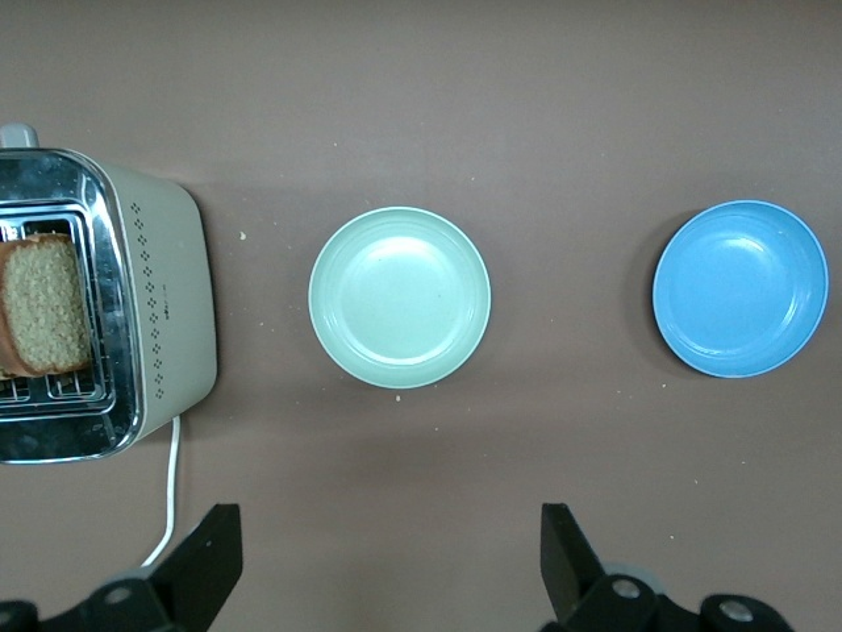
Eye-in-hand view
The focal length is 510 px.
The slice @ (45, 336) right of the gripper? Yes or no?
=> No
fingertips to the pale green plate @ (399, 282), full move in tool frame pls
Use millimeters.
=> Left 19 mm; up 70 mm; forward 412 mm
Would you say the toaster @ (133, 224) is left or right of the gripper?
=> Left
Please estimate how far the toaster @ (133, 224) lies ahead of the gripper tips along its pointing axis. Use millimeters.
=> 259 mm
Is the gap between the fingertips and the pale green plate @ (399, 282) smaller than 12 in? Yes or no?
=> No
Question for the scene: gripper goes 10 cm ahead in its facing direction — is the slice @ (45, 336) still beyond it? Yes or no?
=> Yes
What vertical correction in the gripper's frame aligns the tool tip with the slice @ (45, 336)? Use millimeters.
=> Up 32 mm
